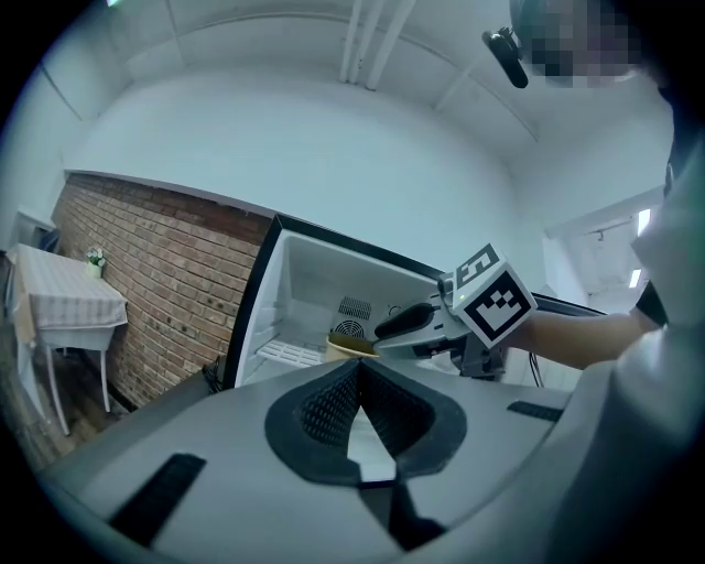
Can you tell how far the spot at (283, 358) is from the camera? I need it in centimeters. 25.9 centimeters.
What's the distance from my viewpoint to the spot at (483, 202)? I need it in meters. 1.008 meters.
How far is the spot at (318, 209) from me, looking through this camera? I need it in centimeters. 69.1 centimeters.
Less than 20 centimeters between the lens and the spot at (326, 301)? Nope.
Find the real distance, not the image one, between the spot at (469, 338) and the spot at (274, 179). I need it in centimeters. 87.7 centimeters.
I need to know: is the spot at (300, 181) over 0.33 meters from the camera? Yep.
